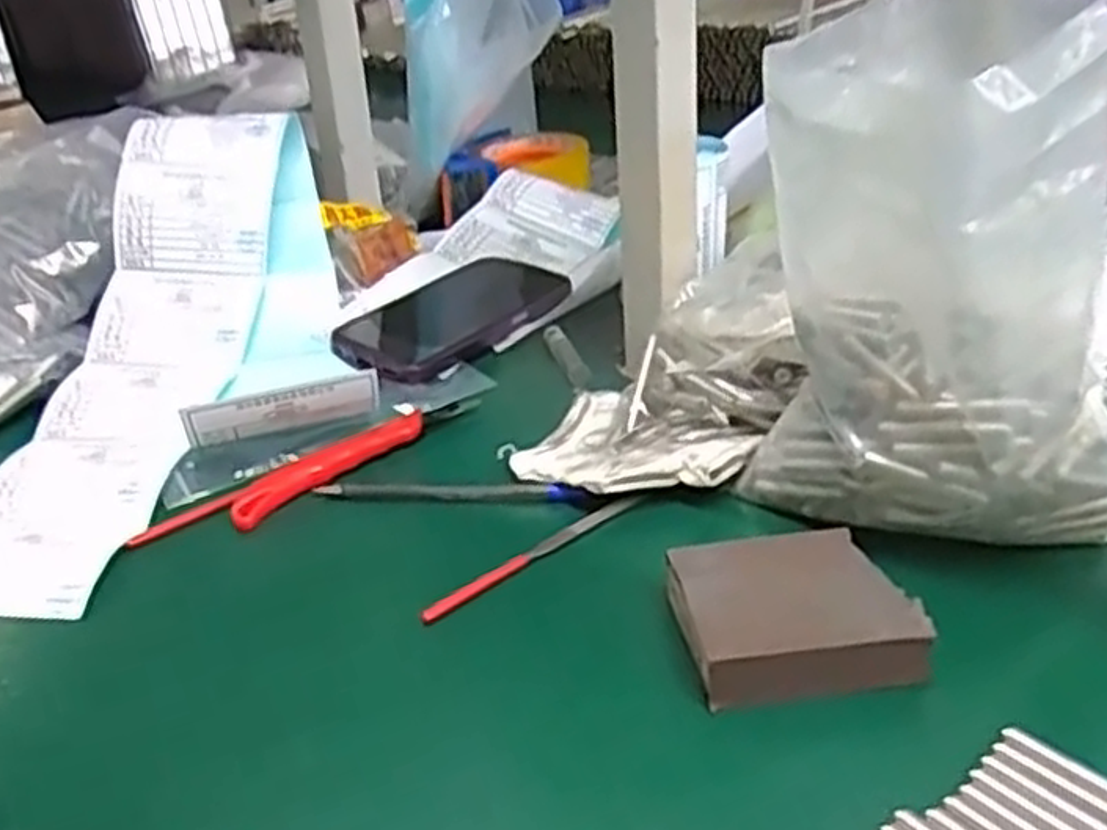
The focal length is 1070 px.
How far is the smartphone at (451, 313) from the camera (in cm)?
69.6
